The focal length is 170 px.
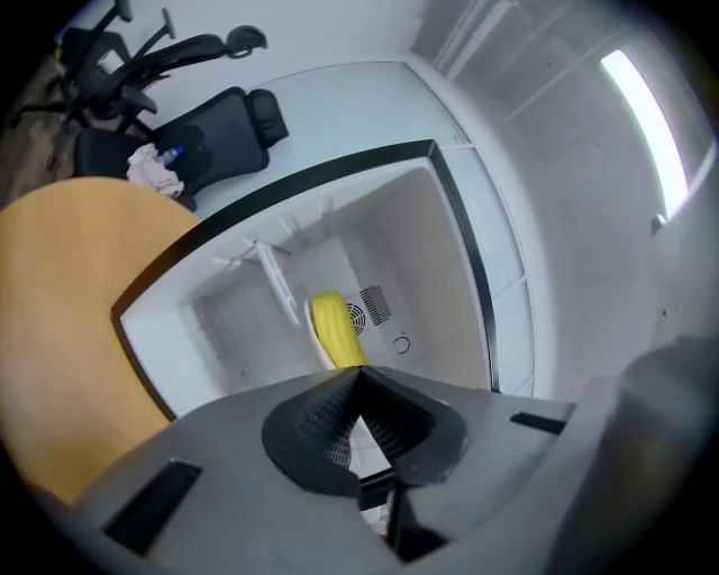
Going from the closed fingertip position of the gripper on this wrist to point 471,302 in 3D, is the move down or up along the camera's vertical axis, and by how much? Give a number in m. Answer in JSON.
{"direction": "up", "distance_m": 0.034}

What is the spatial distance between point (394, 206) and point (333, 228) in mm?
99

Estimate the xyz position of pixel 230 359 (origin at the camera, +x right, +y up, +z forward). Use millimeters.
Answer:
(-254, -146, 271)

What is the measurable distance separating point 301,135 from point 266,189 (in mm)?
1033

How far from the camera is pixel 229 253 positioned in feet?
0.490

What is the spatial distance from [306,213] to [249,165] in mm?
871

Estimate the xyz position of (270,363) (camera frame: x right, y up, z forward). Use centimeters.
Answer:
(-19.2, -16.6, 32.1)

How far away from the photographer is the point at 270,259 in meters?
0.177

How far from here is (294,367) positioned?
1.091 feet

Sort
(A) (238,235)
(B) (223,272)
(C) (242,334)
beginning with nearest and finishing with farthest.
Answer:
(A) (238,235) < (B) (223,272) < (C) (242,334)

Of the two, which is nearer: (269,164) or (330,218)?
(330,218)

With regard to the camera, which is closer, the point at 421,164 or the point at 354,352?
the point at 421,164

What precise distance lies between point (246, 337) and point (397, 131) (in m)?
1.287

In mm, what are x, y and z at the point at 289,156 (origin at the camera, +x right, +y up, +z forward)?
(-383, 702, 749)

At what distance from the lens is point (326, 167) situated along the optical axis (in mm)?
128

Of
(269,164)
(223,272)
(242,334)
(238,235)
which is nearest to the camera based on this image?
(238,235)

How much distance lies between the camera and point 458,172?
0.912m

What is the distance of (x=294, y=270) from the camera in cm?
31.3

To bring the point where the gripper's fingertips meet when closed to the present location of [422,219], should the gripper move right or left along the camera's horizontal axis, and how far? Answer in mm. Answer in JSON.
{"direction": "right", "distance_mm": 65}

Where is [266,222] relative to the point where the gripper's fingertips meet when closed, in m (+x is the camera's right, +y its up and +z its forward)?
(-0.091, 0.110, 0.026)

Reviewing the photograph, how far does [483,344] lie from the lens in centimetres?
17.9

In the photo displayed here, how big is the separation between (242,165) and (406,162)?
91.8cm

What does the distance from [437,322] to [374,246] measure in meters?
0.191

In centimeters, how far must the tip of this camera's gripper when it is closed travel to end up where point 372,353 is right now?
28.2

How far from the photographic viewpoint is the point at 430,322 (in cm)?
29.3

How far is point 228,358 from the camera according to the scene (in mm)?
267

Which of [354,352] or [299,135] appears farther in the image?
[299,135]
